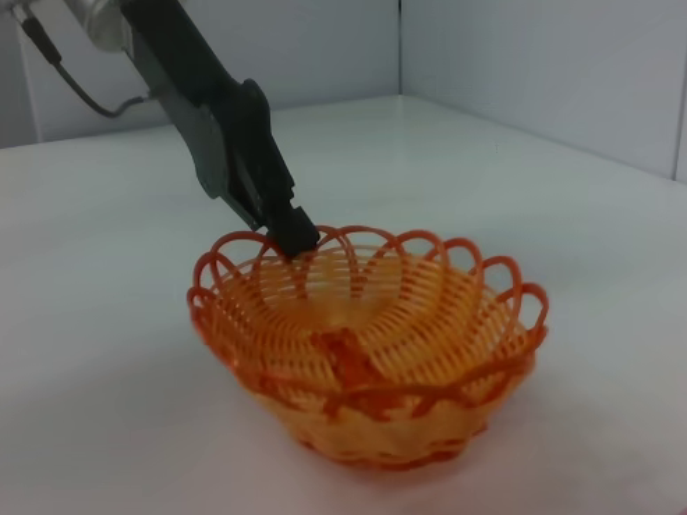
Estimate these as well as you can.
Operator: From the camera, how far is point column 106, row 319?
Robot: Looks like 17.5 in.
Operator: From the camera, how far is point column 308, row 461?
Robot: Looks like 12.8 in.
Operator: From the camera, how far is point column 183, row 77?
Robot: Looks like 14.3 in.
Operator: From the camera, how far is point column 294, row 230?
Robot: Looks like 15.4 in.
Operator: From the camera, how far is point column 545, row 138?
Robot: Looks like 29.3 in.
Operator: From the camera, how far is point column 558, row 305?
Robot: Looks like 17.4 in.
